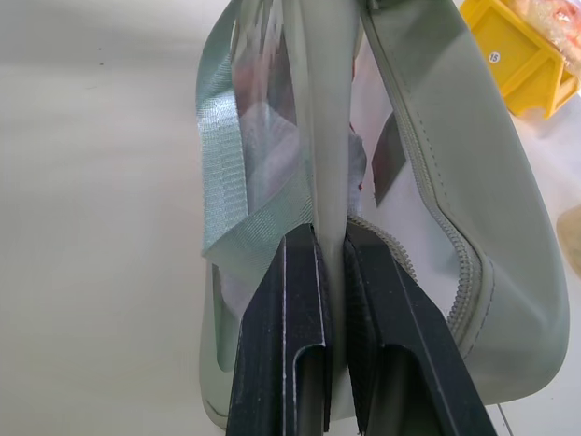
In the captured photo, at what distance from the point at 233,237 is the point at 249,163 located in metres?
0.056

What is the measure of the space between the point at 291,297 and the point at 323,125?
0.142 ft

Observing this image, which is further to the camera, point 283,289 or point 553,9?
point 553,9

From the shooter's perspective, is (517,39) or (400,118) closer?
(400,118)

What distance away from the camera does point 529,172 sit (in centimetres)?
10.7

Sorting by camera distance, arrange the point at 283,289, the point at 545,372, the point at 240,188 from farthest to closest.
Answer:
the point at 240,188, the point at 545,372, the point at 283,289

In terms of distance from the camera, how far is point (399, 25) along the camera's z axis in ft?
0.416

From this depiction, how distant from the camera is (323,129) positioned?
0.087m

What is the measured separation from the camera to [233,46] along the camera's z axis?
191 millimetres

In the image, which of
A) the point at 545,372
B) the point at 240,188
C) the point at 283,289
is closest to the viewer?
the point at 283,289

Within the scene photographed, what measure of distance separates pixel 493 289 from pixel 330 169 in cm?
4.6

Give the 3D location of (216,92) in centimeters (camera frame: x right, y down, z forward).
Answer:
(-3.8, -6.5, 19.1)

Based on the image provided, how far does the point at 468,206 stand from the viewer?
0.101 meters

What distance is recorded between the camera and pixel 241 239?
0.401 feet

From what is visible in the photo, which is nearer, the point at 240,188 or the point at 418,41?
the point at 418,41

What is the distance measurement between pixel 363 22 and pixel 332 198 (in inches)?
3.07

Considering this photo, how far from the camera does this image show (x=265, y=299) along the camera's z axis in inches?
2.58

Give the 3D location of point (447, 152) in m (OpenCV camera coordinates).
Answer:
(0.047, -0.019, 0.109)

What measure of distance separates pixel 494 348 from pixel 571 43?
0.451 metres

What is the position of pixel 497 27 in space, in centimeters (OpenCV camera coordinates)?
(23.0, -21.2, 40.9)

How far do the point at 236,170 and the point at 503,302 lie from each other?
0.121m

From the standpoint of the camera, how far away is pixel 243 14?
18.4 cm

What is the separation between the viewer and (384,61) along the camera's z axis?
12.4 centimetres
